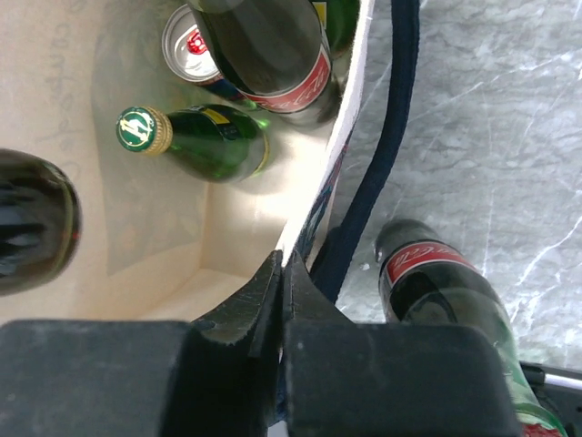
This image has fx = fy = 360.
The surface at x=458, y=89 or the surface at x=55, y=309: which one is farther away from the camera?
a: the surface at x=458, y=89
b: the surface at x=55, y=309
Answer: a
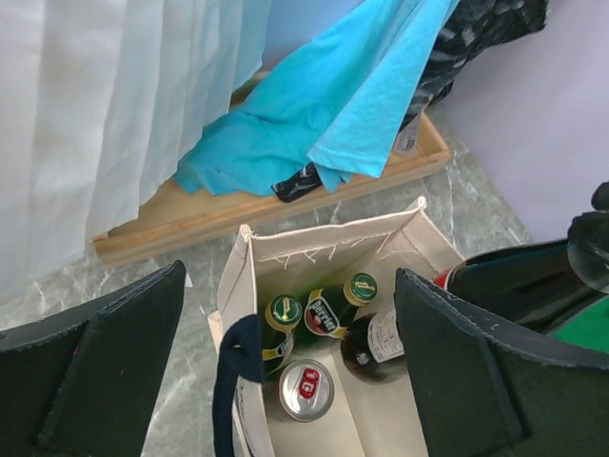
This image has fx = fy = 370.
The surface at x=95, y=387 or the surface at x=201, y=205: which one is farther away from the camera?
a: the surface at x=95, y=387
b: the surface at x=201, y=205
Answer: b
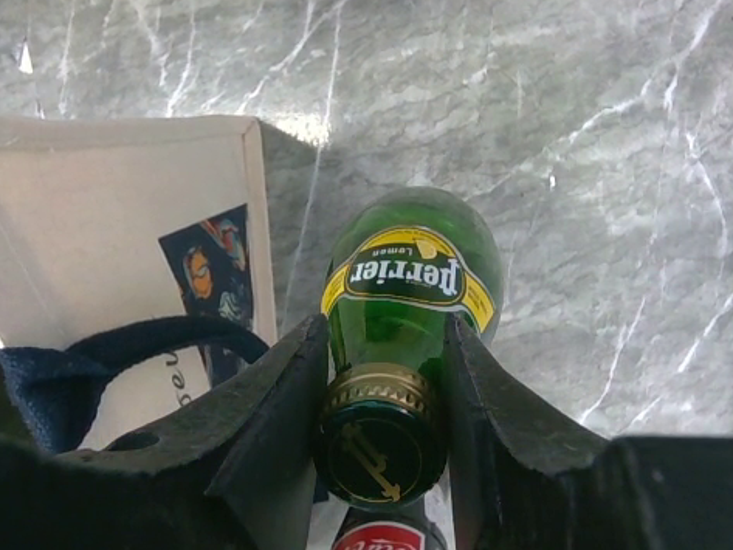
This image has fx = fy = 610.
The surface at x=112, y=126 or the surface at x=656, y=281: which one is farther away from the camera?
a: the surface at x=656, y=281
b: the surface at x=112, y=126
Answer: a
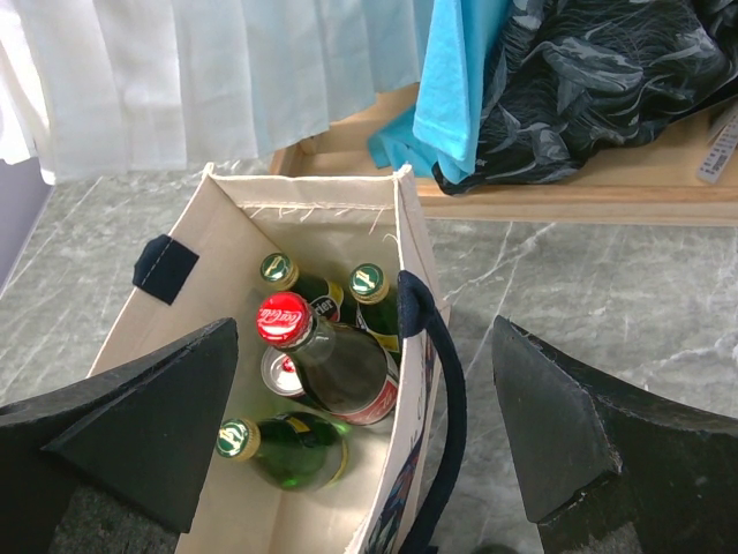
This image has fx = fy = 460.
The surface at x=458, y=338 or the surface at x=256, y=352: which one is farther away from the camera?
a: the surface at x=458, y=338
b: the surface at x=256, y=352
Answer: a
